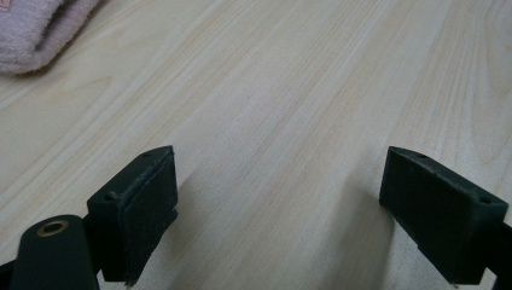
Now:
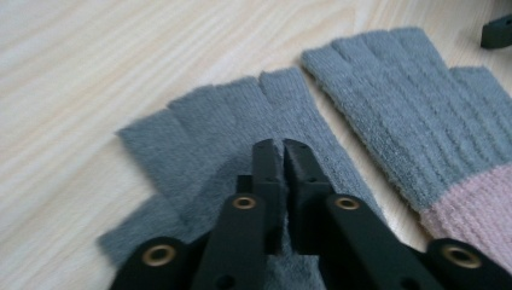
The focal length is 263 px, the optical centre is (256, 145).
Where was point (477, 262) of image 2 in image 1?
on the gripper
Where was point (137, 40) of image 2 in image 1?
out of view
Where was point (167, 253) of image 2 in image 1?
on the gripper
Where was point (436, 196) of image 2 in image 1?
out of view
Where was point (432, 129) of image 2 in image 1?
out of view
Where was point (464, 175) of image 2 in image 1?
out of view
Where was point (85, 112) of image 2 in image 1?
out of view
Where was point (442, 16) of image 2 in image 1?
out of view
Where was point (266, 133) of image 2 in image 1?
out of view
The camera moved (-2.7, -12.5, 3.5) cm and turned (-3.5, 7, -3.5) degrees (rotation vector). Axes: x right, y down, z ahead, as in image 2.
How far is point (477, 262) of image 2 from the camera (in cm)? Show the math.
Same point in image 1: it moves with the camera, so can't triangulate
Estimated depth ≈ 5.4 cm
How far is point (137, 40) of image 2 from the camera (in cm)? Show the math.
Same point in image 1: out of view, so can't triangulate
Estimated depth ≈ 14.7 cm
